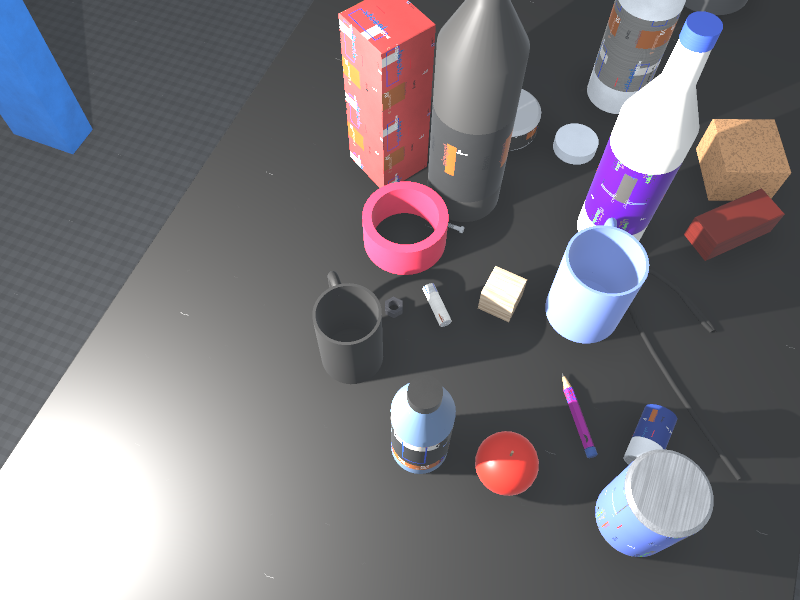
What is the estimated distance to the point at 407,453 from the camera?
667 millimetres

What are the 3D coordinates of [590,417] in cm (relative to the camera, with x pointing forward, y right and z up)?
(74.7, 19.8, -12.2)

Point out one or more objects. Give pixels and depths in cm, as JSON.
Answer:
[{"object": "pencil", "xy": [579, 419], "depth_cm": 73.6}, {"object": "battery", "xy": [437, 305], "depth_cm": 79.3}]

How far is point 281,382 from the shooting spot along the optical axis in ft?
2.505

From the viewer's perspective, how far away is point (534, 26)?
1022 millimetres

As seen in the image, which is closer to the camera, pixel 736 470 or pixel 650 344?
pixel 736 470

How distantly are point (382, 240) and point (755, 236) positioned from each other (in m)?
0.441

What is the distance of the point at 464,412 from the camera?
2.458ft

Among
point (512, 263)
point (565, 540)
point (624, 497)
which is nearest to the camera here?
point (624, 497)

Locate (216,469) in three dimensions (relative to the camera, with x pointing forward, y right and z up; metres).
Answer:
(0.719, -0.184, -0.170)

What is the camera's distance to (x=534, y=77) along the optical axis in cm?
97.5

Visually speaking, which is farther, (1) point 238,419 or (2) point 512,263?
(2) point 512,263

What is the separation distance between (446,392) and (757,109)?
62.8 centimetres

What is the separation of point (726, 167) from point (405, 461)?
0.504 meters

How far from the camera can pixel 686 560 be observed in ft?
2.235

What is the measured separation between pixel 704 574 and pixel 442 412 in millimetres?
303

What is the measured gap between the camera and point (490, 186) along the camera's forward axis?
0.813 meters

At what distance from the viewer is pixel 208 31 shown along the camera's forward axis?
1.968 m
